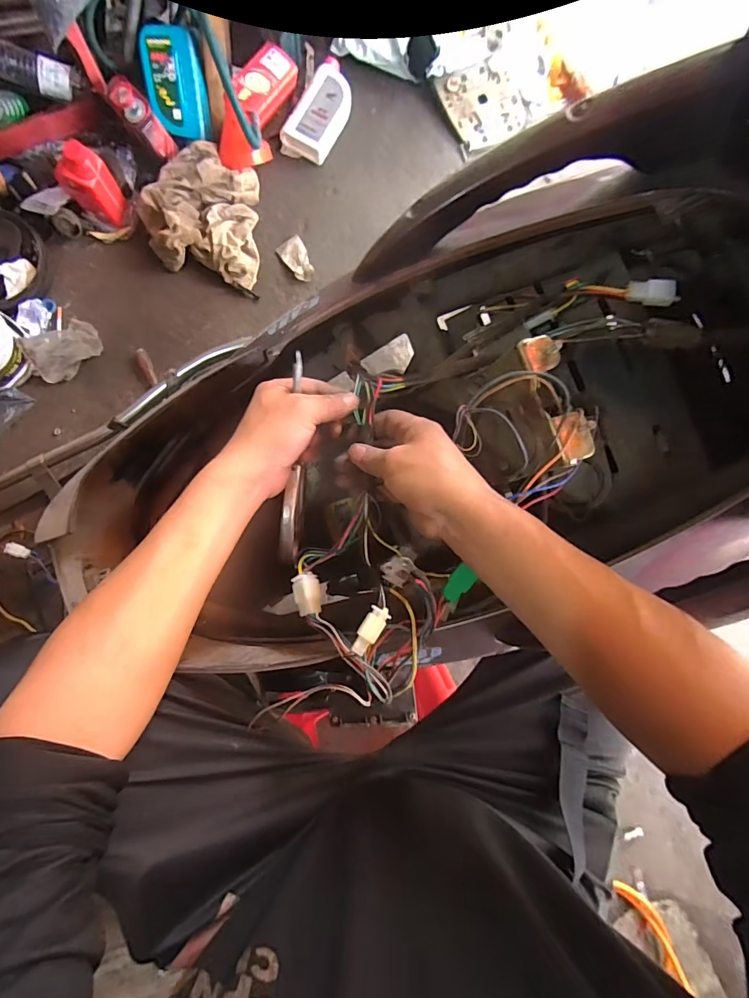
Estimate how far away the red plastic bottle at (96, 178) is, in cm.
99.8
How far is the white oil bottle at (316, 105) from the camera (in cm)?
110.7
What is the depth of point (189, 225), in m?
1.015
